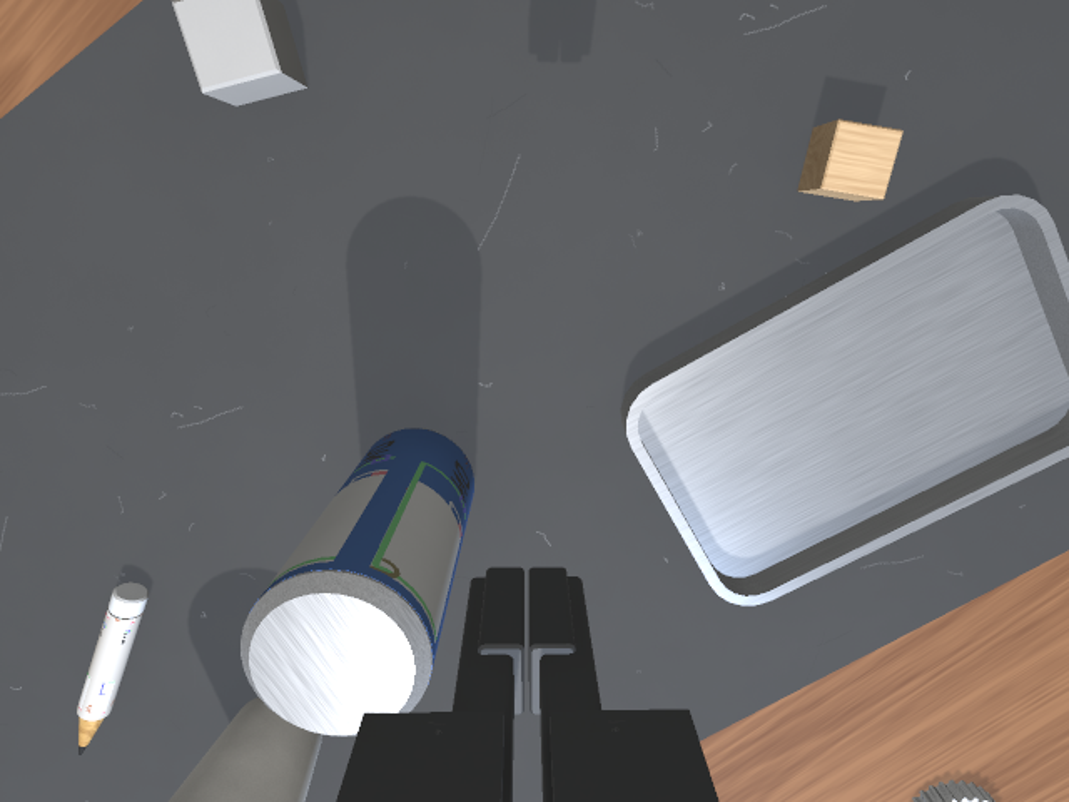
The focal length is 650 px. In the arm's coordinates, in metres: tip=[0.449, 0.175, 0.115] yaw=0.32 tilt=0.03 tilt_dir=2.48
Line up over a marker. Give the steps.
Marker: at (109, 659)
Spot straight below the gripper: (532, 385)
Error right in the image ≈ -0.205 m
Error up in the image ≈ -0.132 m
Image right, in the arm's axes = (cos(yaw), sin(yaw)) = (cos(0.32), sin(0.32)) = (0.949, 0.315)
Image up, in the arm's axes = (-sin(yaw), cos(yaw)) = (-0.315, 0.949)
Move = error right · image right + error up · image up = -0.205 · (0.949, 0.315) + (-0.132) · (-0.315, 0.949) = (-0.153, -0.190) m
Target = tip + move = (0.449, 0.175) + (-0.153, -0.190) = (0.296, -0.015) m
Length of the move = √((-0.153)² + (-0.190)²) = 0.244 m
Lined up before the move (within 0.02 m)? 0.244 ≥ 0.02, so no
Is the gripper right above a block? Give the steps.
Block: at (849, 161)
Spot straight below the gripper: (532, 385)
Error right in the image ≈ 0.119 m
Error up in the image ≈ 0.092 m
Image right, in the arm's axes = (cos(yaw), sin(yaw)) = (cos(0.32), sin(0.32)) = (0.949, 0.315)
Image up, in the arm's axes = (-sin(yaw), cos(yaw)) = (-0.315, 0.949)
Move = error right · image right + error up · image up = 0.119 · (0.949, 0.315) + 0.092 · (-0.315, 0.949) = (0.084, 0.125) m
Target = tip + move = (0.449, 0.175) + (0.084, 0.125) = (0.533, 0.300) m
Length of the move = √(0.084² + 0.125²) = 0.151 m
Lined up (within 0.02 m)? 0.151 ≥ 0.02, so no
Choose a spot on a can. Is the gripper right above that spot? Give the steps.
Can: at (364, 590)
Spot straight below the gripper: (532, 385)
Error right in the image ≈ -0.043 m
Error up in the image ≈ -0.023 m
Image right, in the arm's axes = (cos(yaw), sin(yaw)) = (cos(0.32), sin(0.32)) = (0.949, 0.315)
Image up, in the arm's axes = (-sin(yaw), cos(yaw)) = (-0.315, 0.949)
Move = error right · image right + error up · image up = -0.043 · (0.949, 0.315) + (-0.023) · (-0.315, 0.949) = (-0.034, -0.035) m
Target = tip + move = (0.449, 0.175) + (-0.034, -0.035) = (0.415, 0.140) m
Length of the move = √((-0.034)² + (-0.035)²) = 0.049 m
Lined up (within 0.02 m)? 0.049 ≥ 0.02, so no
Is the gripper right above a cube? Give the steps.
Cube: at (241, 49)
Spot straight below the gripper: (532, 385)
Error right in the image ≈ -0.102 m
Error up in the image ≈ 0.131 m
Image right, in the arm's axes = (cos(yaw), sin(yaw)) = (cos(0.32), sin(0.32)) = (0.949, 0.315)
Image up, in the arm's axes = (-sin(yaw), cos(yaw)) = (-0.315, 0.949)
Move = error right · image right + error up · image up = -0.102 · (0.949, 0.315) + 0.131 · (-0.315, 0.949) = (-0.138, 0.092) m
Target = tip + move = (0.449, 0.175) + (-0.138, 0.092) = (0.311, 0.267) m
Length of the move = √((-0.138)² + 0.092²) = 0.166 m
Lined up (within 0.02 m)? 0.166 ≥ 0.02, so no
